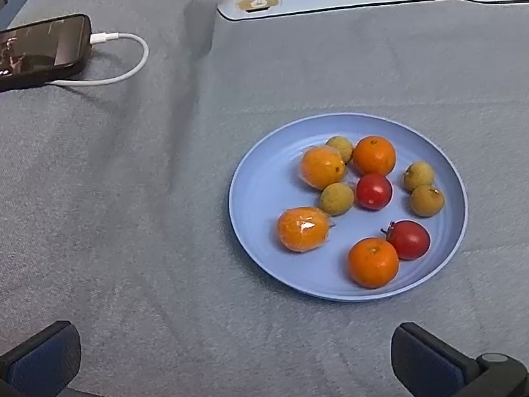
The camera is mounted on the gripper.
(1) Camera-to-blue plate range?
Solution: Around 0.419 m.
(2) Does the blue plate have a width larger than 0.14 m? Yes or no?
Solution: Yes.
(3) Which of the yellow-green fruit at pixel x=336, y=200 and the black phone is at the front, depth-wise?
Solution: The black phone.
